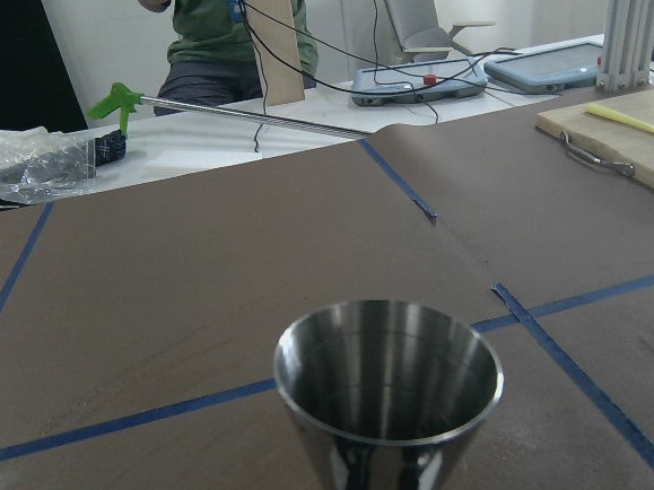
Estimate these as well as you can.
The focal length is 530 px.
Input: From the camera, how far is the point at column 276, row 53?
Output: Maybe 1212 mm.
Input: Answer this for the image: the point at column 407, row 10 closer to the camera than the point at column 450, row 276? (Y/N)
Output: N.
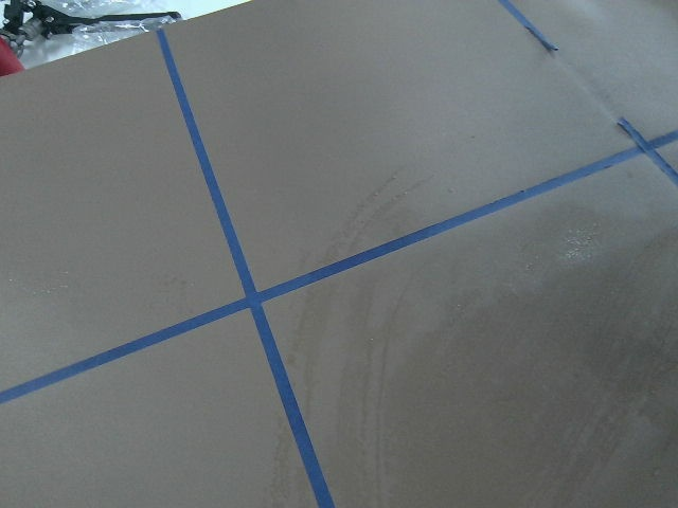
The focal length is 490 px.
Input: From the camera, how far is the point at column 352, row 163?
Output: Maybe 486 mm.
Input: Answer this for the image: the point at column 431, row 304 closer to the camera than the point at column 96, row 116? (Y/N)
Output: Y.
